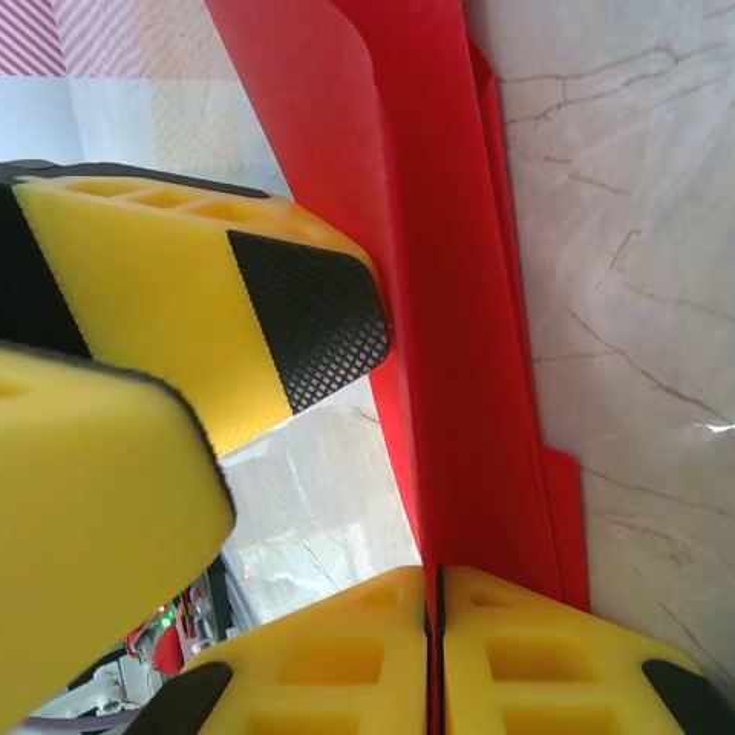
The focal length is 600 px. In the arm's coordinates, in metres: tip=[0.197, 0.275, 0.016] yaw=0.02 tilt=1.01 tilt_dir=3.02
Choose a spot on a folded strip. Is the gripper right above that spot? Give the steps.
Folded strip: at (449, 308)
Spot straight below the gripper: (483, 575)
Offset right in the image ≈ 0.001 m
Offset up in the image ≈ 0.045 m
Image right, in the arm's axes = (cos(yaw), sin(yaw)) = (cos(0.02), sin(0.02)) = (1.000, 0.020)
Image up, in the arm's axes = (-sin(yaw), cos(yaw)) = (-0.020, 1.000)
Move = offset right × image right + offset up × image up = 0.001 × (1.000, 0.020) + 0.045 × (-0.020, 1.000) = (0.000, 0.045) m
Target = tip + move = (0.197, 0.275) + (0.000, 0.045) = (0.197, 0.320) m
Distance to move = √(0.000² + 0.045²) = 0.045 m
Lined up (within 0.02 m)? 0.045 ≥ 0.02, so no
